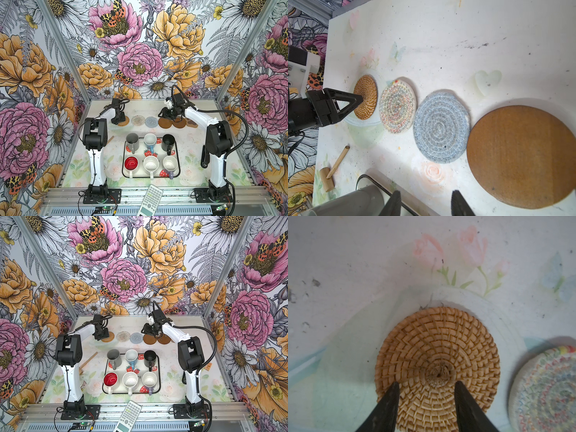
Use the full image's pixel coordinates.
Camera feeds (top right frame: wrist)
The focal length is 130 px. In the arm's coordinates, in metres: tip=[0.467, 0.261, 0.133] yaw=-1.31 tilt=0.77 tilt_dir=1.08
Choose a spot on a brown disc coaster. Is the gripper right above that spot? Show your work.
Brown disc coaster: at (523, 157)
Spot straight below the gripper: (468, 163)
Offset right in the image ≈ 0.061 m
Offset up in the image ≈ 0.015 m
Image right, in the arm's axes = (cos(yaw), sin(yaw)) = (cos(-1.31), sin(-1.31)) = (0.258, -0.966)
Image up, in the arm's axes = (-sin(yaw), cos(yaw)) = (0.966, 0.258)
Move = offset right × image right + offset up × image up = 0.061 × (0.258, -0.966) + 0.015 × (0.966, 0.258) = (0.030, -0.055) m
New position = tip + move = (0.467, 0.261) + (0.030, -0.055) = (0.497, 0.206) m
Distance to move = √(0.030² + (-0.055)²) = 0.063 m
Lined up (within 0.02 m)? 0.063 ≥ 0.02, so no
